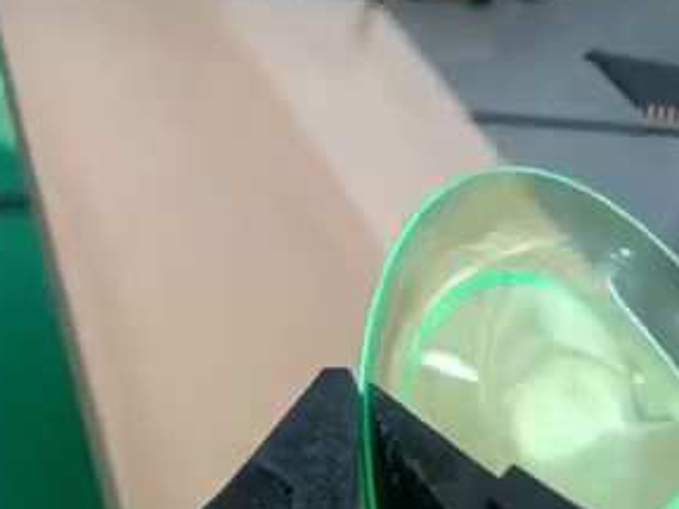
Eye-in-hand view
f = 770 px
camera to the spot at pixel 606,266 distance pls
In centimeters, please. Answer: 17.2 cm.
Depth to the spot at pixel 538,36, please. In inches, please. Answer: 125.1 in.
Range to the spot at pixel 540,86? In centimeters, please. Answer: 284.4 cm.
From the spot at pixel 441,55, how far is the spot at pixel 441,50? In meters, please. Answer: 0.041 m.
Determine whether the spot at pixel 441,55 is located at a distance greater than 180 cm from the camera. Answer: Yes.
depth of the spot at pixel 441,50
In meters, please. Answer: 2.735 m.
